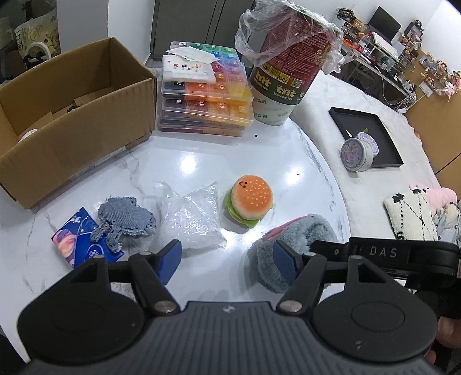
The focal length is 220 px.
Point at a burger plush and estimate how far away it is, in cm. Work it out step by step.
Pixel: (250, 198)
Edges: (233, 186), (266, 214)
Span in pixels = sqrt((266 - 233)**2 + (214 - 186)**2) = 43 px
True span ~ 4.8 cm
Depth = focal length * true span / span in pixels = 220 * 4.8 / 43 = 24.6 cm
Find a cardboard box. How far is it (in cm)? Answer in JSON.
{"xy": [93, 78], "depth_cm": 25.9}
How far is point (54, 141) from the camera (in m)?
0.150
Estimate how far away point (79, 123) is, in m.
0.161
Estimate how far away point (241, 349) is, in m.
0.043
